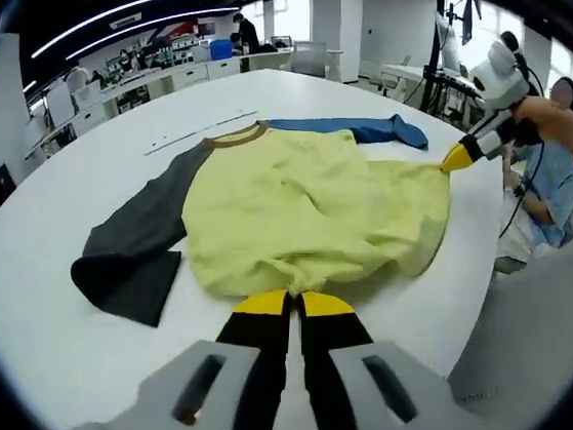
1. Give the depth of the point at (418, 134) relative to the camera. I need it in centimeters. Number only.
38.2
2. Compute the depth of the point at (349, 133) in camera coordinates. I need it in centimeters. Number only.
34.8
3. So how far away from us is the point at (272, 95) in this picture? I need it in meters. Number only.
0.586
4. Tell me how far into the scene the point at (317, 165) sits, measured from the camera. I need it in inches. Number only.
11.8
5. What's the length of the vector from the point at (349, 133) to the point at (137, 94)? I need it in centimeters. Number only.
494.6
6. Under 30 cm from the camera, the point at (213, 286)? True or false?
True
